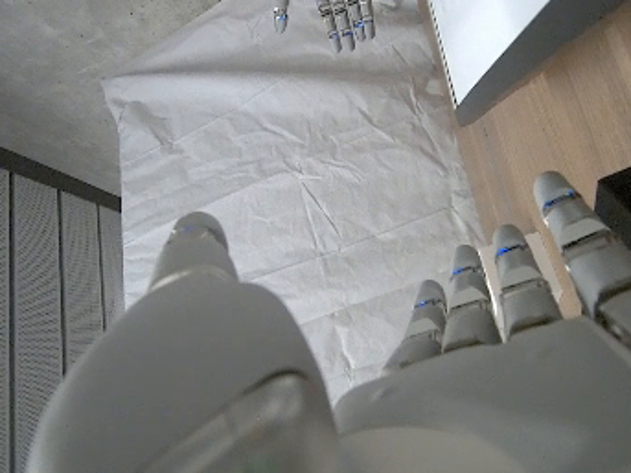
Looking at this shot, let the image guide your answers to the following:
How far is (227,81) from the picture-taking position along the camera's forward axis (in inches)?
42.15

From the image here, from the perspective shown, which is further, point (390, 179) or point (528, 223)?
point (390, 179)

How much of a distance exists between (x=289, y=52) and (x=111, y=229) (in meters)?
1.429

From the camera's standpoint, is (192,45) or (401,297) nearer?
(401,297)

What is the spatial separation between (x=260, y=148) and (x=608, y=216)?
2.872 ft

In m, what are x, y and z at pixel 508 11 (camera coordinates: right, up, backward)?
(0.073, 0.078, -0.150)

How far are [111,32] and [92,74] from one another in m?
0.195

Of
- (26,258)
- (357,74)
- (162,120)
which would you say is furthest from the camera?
(26,258)

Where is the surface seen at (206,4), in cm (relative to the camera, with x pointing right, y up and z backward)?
(-30.8, 61.6, -123.1)

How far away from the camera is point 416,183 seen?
0.857 meters

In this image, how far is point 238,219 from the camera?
3.161 feet

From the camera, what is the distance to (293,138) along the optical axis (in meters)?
0.966

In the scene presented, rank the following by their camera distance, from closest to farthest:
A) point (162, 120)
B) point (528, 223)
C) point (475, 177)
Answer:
1. point (528, 223)
2. point (475, 177)
3. point (162, 120)

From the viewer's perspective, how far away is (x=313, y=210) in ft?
2.986

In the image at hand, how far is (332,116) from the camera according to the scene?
37.10 inches

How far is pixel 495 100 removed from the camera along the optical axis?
0.196m

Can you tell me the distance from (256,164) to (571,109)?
0.779m

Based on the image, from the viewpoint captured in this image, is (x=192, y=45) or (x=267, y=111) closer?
(x=267, y=111)

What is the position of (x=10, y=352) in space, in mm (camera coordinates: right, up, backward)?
(-1026, -364, -1476)

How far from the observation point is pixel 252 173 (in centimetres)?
97.9

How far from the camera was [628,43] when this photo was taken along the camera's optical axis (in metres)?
0.193

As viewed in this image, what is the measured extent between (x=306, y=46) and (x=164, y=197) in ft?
1.629

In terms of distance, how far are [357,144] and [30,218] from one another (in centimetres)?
142.5
